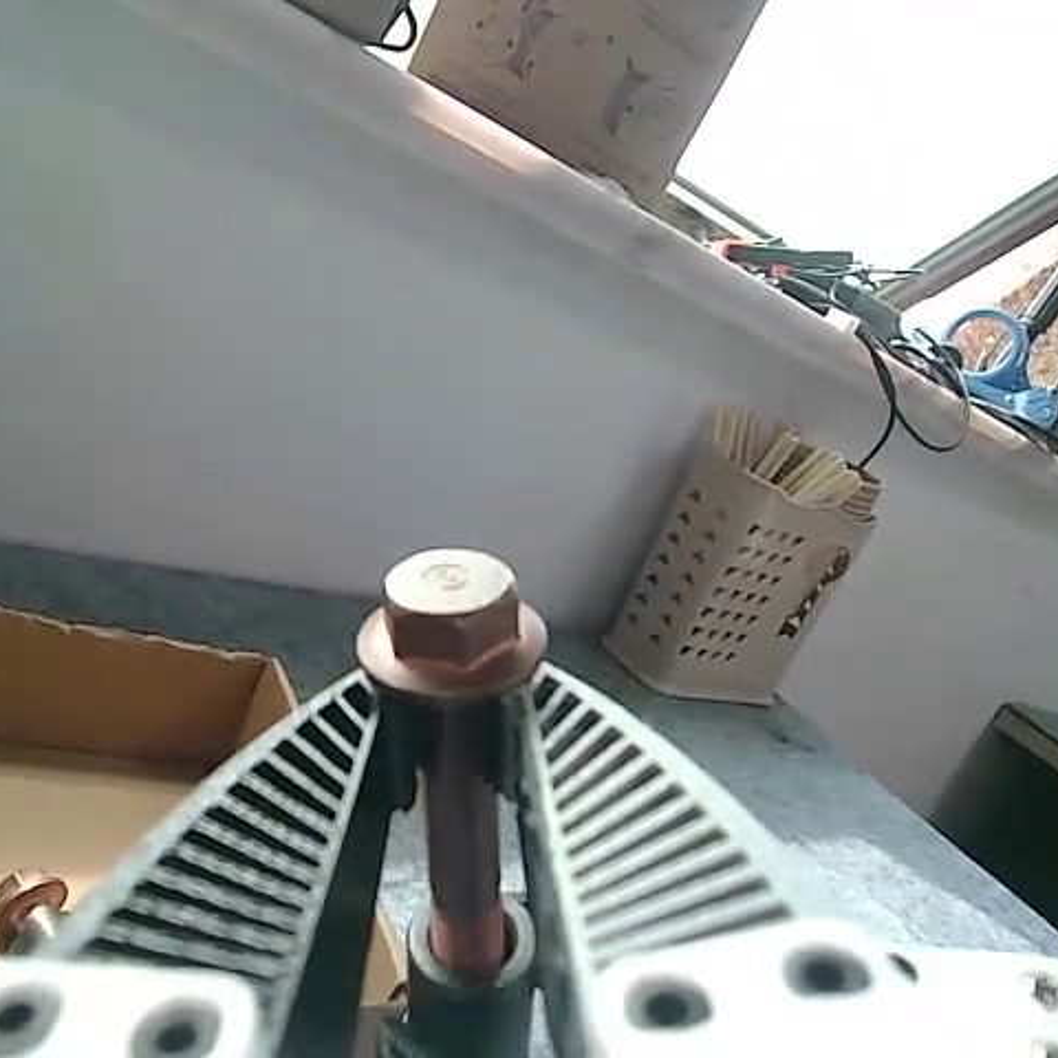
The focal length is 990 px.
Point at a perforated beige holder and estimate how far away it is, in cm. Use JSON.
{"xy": [743, 567], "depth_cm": 60.4}
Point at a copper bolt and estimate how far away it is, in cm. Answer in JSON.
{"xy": [29, 891], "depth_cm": 26.6}
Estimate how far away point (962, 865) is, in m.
0.63
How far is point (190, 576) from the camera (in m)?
0.52
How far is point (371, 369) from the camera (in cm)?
51.5
